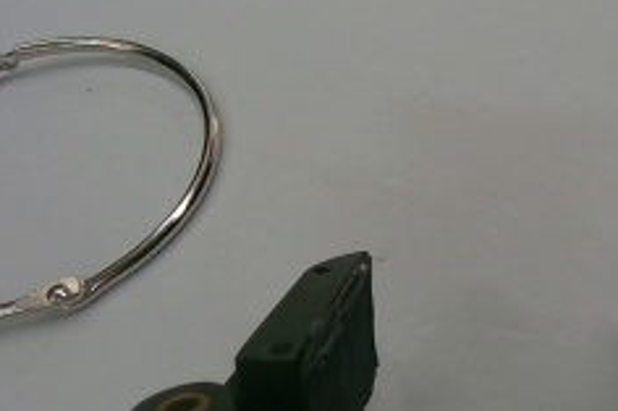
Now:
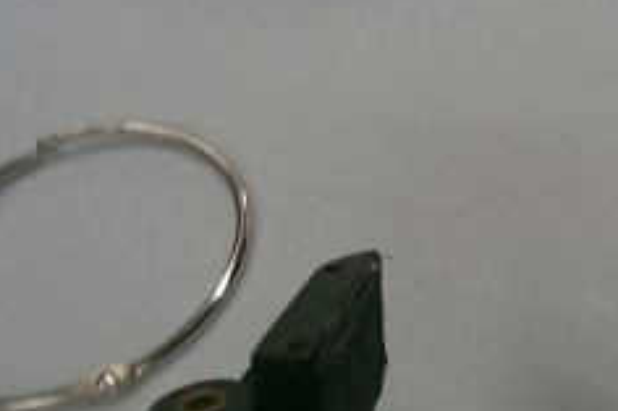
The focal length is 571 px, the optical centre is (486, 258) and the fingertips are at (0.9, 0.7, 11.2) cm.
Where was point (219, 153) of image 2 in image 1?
[189, 69]
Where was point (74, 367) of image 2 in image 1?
[27, 282]
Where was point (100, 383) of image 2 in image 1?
[52, 296]
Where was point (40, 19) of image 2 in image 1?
out of view
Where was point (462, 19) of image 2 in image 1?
out of view
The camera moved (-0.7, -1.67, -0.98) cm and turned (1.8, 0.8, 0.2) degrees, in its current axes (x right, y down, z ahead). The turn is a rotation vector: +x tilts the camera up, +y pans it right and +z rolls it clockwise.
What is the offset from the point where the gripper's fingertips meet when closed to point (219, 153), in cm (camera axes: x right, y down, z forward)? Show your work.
Match in image 1: (189, 69)
Lens distortion: small
Corrected for the turn = (189, 69) rotated by (-1.8, -0.8, -0.2) degrees = (181, 88)
Shift in y = 88 - 153 = -65 px
Pixels from centre = 88 - 258 = -170 px
Depth = (focal length * move down - pixels from centre * move ahead) / shift = (571 * (-1.67) - (-170) * (-0.98)) / (-65) = (-953.57 - 166.6) / (-65) = -1120.17 / (-65) = 17.2 cm
Right of the camera = (x - centre x) * depth / focal length = (219 - 486) * 17.2 / 571 = -8.0 cm
Down from the camera = (y - centre y) * depth / focal length = (153 - 258) * 17.2 / 571 = -3.2 cm
From the fingertips = (right, down, depth) - fingertips = (-8.0, -3.2, 17.2) - (0.9, 0.7, 11.2) = (-8.9, -3.9, 6.0) cm
Between the fingers? no
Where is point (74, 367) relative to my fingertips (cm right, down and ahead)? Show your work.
Match in image 1: (27, 282)
Lens distortion: small
Corrected for the turn = (27, 282) rotated by (-1.8, -0.8, -0.2) degrees = (13, 302)
Shift in y = 302 - 367 = -65 px
Pixels from centre = 302 - 258 = 44 px
Depth = (focal length * move down - pixels from centre * move ahead) / shift = (571 * (-1.67) - 44 * (-0.98)) / (-65) = (-953.57 - (-43.12)) / (-65) = -910.45 / (-65) = 14.0 cm
Right of the camera = (x - centre x) * depth / focal length = (74 - 486) * 14.0 / 571 = -10.1 cm
Down from the camera = (y - centre y) * depth / focal length = (367 - 258) * 14.0 / 571 = 2.7 cm
From the fingertips = (right, down, depth) - fingertips = (-10.1, 2.7, 14.0) - (0.9, 0.7, 11.2) = (-11.0, 2.0, 2.8) cm
Between the fingers? no
